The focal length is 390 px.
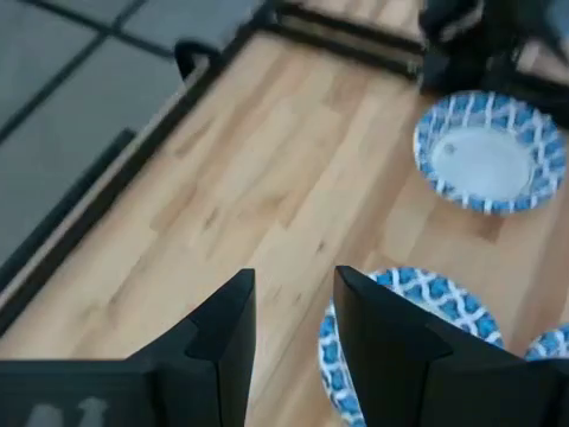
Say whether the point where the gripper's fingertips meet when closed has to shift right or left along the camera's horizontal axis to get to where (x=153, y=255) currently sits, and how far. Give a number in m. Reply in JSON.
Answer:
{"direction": "left", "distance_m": 0.184}

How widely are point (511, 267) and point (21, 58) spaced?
2.493 meters

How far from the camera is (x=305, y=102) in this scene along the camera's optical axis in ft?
2.061

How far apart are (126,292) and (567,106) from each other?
65.0 centimetres

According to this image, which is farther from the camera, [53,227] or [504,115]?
[53,227]

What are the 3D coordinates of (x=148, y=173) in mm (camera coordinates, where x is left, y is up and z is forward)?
(210, 61, 580)

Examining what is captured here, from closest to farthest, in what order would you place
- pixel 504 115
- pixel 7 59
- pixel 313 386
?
pixel 313 386
pixel 504 115
pixel 7 59

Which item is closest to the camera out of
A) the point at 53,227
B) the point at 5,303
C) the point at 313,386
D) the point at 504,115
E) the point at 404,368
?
the point at 404,368

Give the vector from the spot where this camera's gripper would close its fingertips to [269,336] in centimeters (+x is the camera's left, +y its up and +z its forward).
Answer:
(2.1, -12.9, 35.4)

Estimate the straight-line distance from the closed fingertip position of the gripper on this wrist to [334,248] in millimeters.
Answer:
408

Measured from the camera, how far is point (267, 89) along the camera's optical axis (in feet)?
2.116

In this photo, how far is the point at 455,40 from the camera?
0.554 metres

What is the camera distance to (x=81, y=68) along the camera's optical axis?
195.4cm

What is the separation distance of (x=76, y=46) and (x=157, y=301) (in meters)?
2.099

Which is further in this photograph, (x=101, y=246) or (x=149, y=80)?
(x=149, y=80)

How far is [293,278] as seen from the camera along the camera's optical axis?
0.496 meters

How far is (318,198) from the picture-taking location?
0.547 meters

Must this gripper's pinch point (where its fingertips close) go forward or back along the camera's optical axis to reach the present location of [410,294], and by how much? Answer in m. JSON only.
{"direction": "forward", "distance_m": 0.336}

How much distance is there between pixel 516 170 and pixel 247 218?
37.2 centimetres

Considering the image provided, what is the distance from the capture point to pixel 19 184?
1.642 metres

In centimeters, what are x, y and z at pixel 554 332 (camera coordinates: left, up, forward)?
(-27.9, -12.4, 41.4)

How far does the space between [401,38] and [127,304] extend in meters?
0.597

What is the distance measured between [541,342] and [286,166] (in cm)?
36.9

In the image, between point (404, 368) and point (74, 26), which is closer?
point (404, 368)

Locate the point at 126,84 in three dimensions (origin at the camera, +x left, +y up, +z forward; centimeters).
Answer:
(79.3, 64.4, 187.0)

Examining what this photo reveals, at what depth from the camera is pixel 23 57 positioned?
202.5 centimetres

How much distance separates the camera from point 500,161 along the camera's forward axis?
0.550 meters
